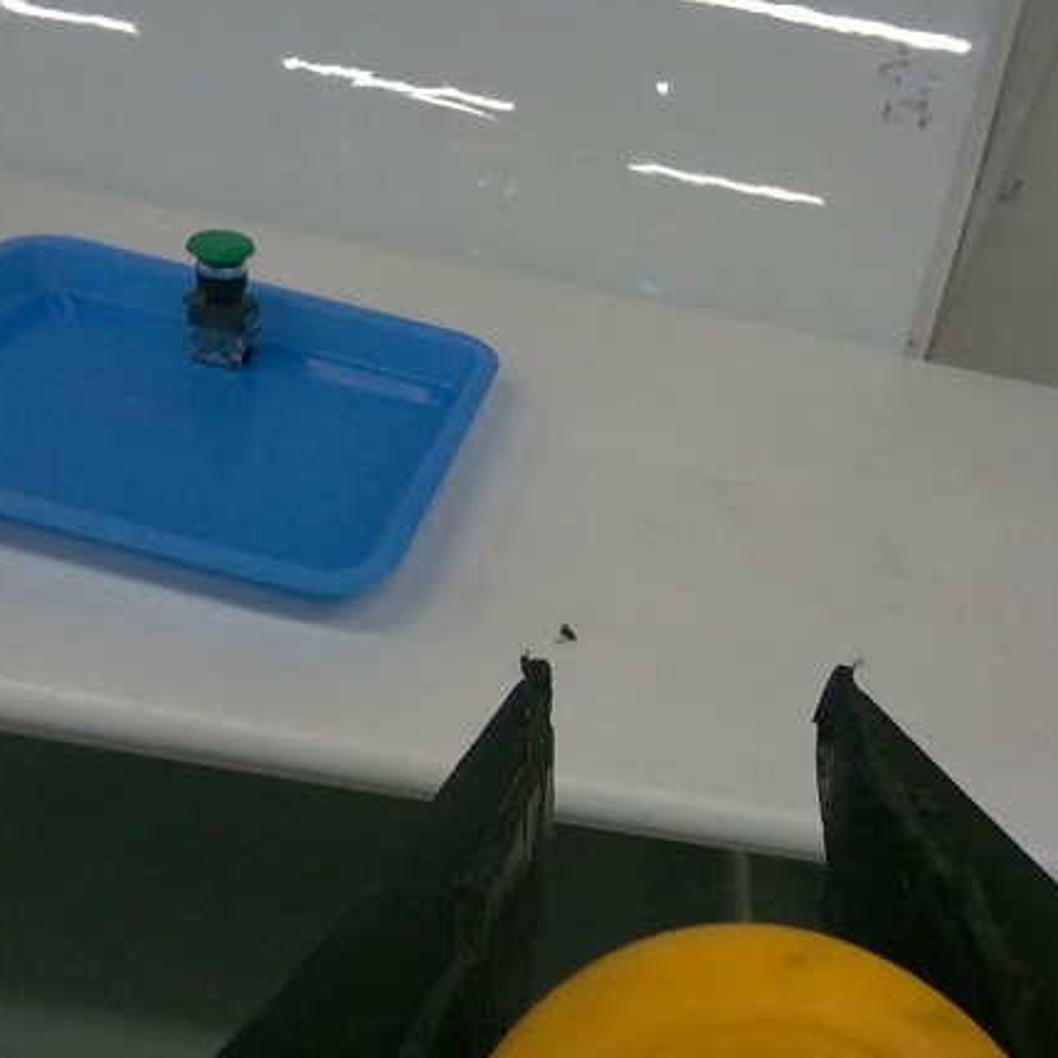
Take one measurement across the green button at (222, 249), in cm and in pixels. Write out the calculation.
Real size ~ 3.7 cm
Edges: (188, 249), (255, 249)
Size in pixels = 255 - 188 = 67 px
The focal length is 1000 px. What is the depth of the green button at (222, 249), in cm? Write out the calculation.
Distance = focal length * real size / size in pixels = 1000 * 3.7 / 67 = 55.2 cm
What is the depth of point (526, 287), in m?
0.795
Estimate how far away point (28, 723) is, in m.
0.398
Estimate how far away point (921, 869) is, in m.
0.075
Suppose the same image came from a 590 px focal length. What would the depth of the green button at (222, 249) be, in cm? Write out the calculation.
Distance = focal length * real size / size in pixels = 590 * 3.7 / 67 = 32.6 cm
